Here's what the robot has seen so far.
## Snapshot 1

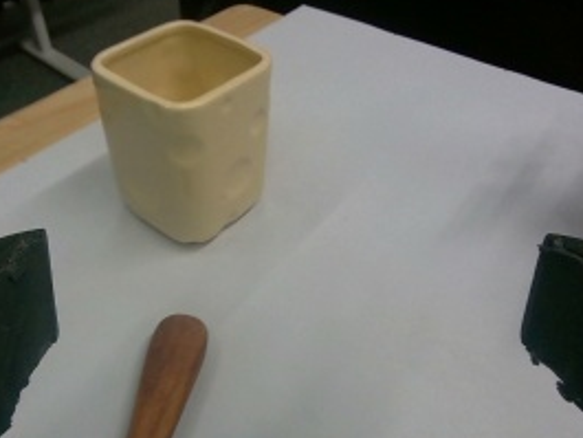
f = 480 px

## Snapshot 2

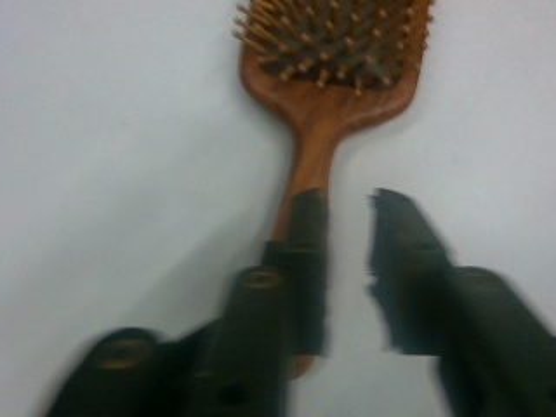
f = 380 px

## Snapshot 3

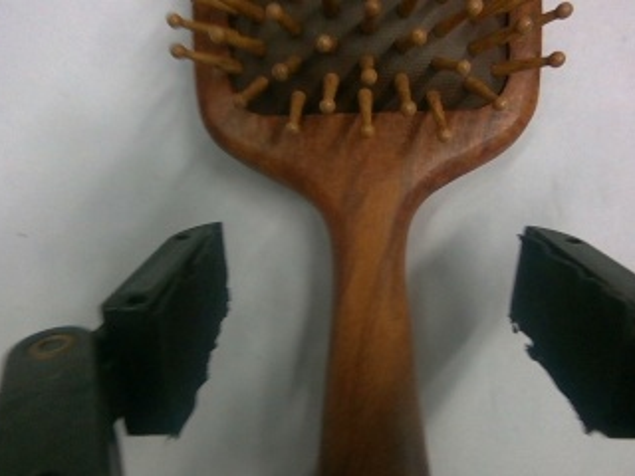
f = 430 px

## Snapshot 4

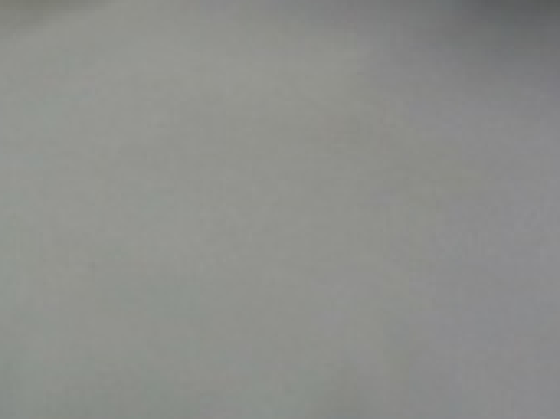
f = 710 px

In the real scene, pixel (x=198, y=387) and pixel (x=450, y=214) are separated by 109 mm, point to point.
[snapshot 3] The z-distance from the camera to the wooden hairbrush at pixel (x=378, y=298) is 100 mm.
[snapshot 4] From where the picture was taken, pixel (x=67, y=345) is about 176 mm away.
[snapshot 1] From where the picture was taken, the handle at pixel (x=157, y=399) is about 223 mm away.
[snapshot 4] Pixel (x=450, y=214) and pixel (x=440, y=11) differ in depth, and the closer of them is pixel (x=450, y=214).
